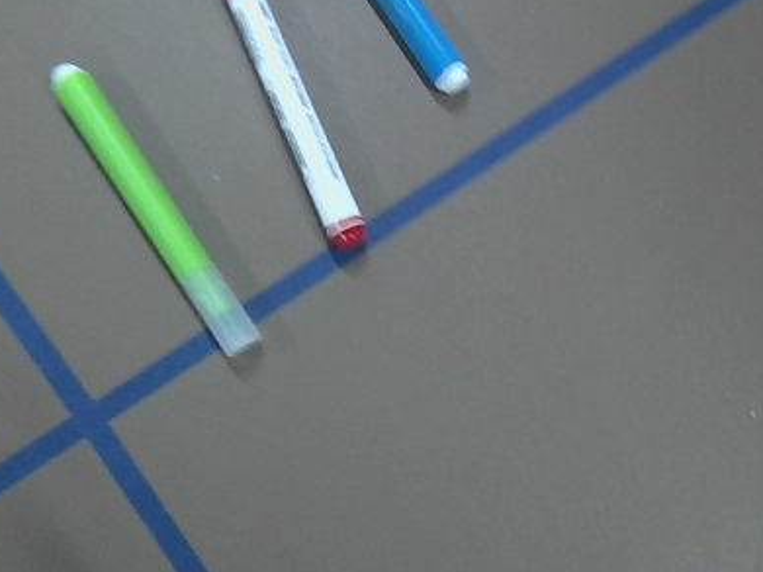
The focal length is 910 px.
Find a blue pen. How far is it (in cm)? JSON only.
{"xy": [437, 55], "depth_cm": 37.9}
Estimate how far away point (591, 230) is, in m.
0.39
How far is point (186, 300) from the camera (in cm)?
36.7
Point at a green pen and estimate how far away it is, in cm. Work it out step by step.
Position in the image: (77, 89)
Edge pixels: (60, 66), (245, 349)
Apparent size = sqrt((245 - 60)**2 + (349 - 66)**2) = 338 px
True size ~ 13.6 cm
Depth = focal length * true size / apparent size = 910 * 13.6 / 338 = 36.6 cm
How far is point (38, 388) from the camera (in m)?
0.36
